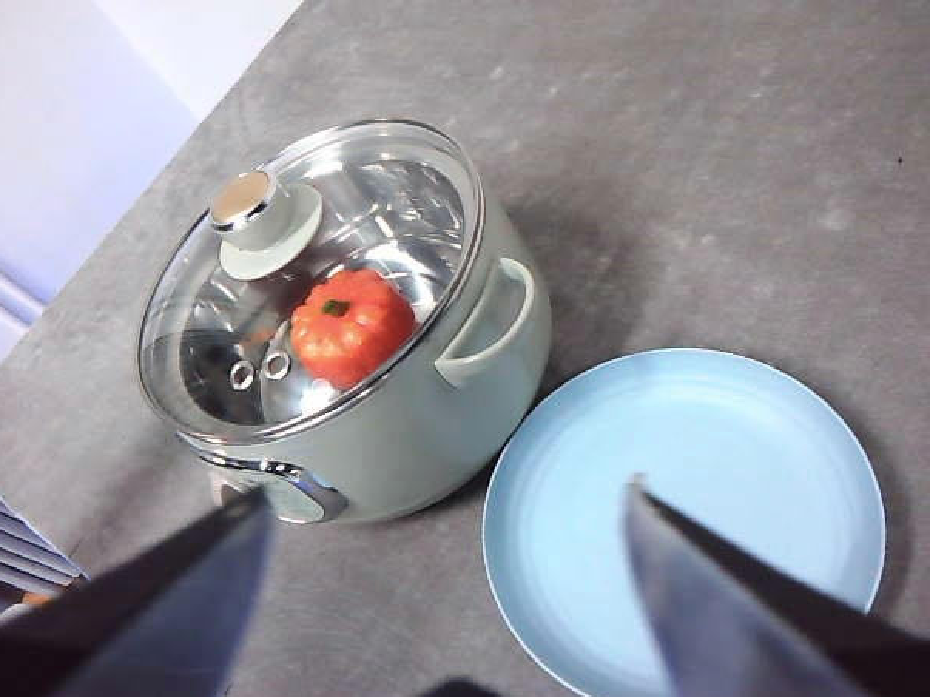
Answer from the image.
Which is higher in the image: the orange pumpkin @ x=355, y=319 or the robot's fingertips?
In the image, the orange pumpkin @ x=355, y=319 appears higher than the robot's fingertips.

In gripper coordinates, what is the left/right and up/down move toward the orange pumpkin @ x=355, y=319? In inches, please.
The gripper should go 2.2 in left and 2.1 in down.

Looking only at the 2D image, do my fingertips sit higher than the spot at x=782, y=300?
No.

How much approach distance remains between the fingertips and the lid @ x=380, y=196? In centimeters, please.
Approximately 37.3 cm.

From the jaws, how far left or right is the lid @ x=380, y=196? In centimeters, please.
Something like 4.6 cm left.

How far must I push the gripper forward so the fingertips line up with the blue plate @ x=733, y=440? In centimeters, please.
23.0 cm or so.

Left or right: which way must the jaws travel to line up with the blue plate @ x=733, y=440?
Looks like right.

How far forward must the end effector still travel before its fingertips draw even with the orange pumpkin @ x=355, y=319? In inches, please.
11.3 in.

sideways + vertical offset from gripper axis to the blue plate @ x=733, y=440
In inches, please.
To center the blue plate @ x=733, y=440 on the tool axis, the gripper moves 6.2 in right and 4.1 in down.

